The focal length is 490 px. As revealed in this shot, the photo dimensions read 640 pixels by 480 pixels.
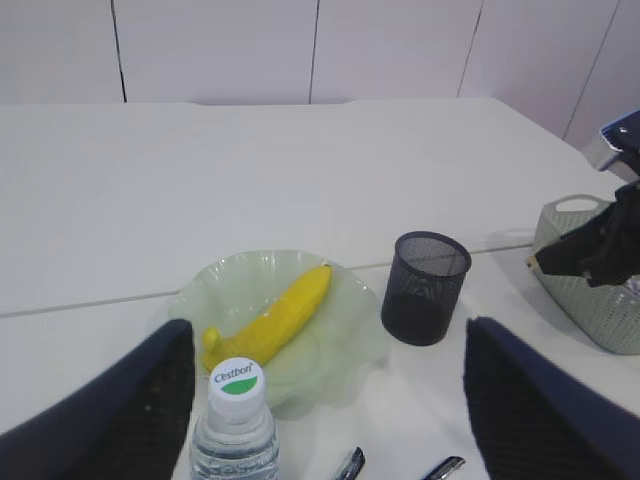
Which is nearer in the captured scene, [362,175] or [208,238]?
[208,238]

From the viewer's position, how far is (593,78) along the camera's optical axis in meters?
1.36

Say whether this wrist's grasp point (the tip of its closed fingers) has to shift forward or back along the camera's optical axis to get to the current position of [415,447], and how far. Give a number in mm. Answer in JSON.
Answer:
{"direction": "forward", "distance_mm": 335}

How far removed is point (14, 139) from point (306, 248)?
568 millimetres

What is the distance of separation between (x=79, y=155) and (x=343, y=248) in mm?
485

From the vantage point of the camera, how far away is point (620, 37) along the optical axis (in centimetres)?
130.0

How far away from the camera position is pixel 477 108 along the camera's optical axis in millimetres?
1220

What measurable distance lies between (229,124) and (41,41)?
1.212 ft

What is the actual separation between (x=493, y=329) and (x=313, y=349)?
1.452 ft

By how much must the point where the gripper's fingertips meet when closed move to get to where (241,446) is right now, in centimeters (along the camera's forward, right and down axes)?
(17.7, -5.0, 10.2)

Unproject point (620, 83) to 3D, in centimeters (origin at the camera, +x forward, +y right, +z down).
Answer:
(139.5, 84.2, -39.4)

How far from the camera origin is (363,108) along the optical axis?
114.5 cm

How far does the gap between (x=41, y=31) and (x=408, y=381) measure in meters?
0.89

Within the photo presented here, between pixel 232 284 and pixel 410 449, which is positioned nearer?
pixel 410 449

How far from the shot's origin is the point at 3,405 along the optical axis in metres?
0.45

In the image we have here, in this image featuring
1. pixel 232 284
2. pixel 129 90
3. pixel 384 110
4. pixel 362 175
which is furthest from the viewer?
pixel 384 110

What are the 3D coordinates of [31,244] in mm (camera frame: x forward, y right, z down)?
(637, -371, 27)

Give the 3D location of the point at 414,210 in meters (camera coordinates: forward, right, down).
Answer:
(0.800, 0.152, -0.021)

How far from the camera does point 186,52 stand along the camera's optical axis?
101.1cm

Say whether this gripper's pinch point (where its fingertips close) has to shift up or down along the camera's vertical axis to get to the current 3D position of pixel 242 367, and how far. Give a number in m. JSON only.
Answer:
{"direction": "down", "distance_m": 0.054}

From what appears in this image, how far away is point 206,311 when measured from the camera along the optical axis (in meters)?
0.53

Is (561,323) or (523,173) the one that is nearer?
(561,323)

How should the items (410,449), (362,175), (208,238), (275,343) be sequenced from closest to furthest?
(410,449) → (275,343) → (208,238) → (362,175)

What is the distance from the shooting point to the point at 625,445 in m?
0.07

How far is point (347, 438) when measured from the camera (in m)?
0.46

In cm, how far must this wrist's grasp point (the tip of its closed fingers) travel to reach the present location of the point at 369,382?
41.4

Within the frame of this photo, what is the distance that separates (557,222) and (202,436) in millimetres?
573
